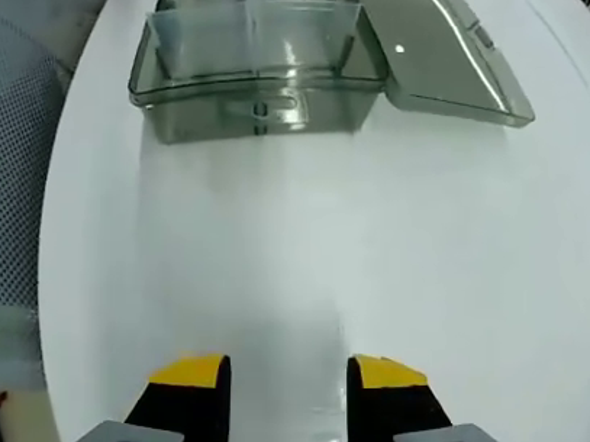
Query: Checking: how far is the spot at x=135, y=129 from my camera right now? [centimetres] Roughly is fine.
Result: 15 cm
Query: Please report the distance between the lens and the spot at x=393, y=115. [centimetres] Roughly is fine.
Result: 17 cm
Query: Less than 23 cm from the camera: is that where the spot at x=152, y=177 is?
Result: yes
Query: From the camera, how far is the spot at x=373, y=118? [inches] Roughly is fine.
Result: 7 in
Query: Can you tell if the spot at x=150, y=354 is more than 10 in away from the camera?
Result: no
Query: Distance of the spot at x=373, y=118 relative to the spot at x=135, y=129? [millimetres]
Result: 138 mm
